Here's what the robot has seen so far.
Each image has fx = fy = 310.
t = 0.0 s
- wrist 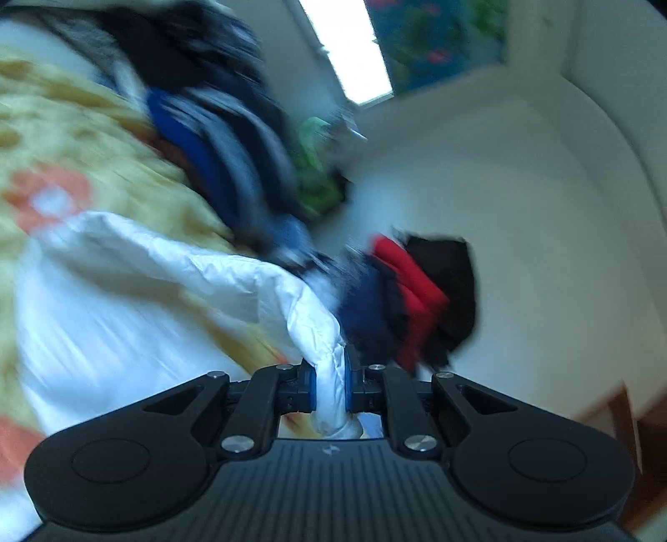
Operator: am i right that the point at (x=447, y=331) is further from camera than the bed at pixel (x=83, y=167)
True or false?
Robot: True
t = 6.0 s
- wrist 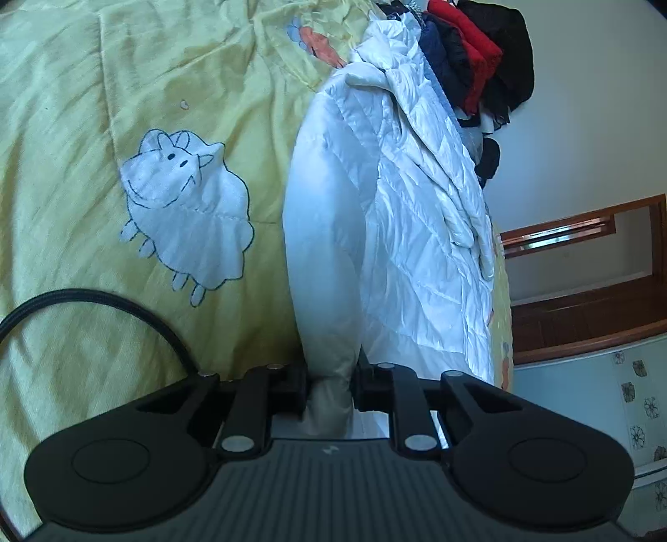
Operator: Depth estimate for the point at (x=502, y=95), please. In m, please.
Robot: 1.43
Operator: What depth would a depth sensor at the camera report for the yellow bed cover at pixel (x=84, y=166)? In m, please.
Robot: 0.08
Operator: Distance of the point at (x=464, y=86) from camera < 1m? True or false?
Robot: False
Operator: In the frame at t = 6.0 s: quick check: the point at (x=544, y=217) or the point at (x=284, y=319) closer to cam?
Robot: point at (x=284, y=319)
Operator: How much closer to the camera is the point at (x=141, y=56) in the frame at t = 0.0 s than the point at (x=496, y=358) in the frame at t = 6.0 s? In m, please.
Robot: 0.25
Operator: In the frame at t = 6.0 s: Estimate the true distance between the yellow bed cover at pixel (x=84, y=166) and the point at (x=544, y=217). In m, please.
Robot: 2.66
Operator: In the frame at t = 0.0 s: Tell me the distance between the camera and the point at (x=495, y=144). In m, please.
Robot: 2.26
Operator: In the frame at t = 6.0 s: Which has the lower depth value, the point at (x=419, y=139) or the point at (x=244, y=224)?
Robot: point at (x=244, y=224)
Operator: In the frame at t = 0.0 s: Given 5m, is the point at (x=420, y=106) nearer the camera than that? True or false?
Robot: True
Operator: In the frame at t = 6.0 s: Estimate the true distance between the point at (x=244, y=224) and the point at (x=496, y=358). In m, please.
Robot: 0.69
